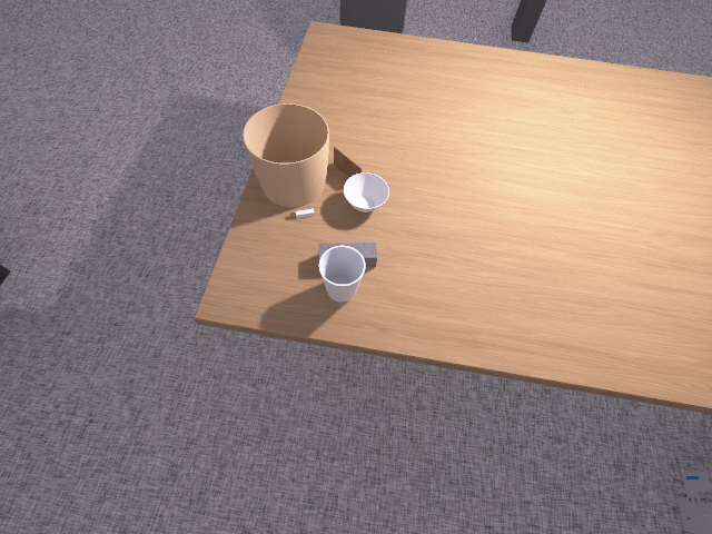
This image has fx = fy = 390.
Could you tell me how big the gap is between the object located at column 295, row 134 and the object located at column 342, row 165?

Around 2.6 cm

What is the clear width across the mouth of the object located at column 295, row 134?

Around 15.1 cm

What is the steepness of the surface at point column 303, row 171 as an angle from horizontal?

Around 88 deg

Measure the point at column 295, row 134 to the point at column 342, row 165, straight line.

Around 11.5 cm

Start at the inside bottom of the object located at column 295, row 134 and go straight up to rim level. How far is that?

Around 13.4 cm

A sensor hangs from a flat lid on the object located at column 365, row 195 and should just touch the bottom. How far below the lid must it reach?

Around 4.4 cm

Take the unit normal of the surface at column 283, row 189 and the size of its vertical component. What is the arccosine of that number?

Around 85 deg

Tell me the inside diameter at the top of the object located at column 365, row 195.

Around 8.8 cm

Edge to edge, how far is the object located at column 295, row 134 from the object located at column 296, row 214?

Around 1.6 cm

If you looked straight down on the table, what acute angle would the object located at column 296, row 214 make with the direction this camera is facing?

Around 73 deg

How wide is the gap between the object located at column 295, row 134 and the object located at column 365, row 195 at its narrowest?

Around 4.3 cm

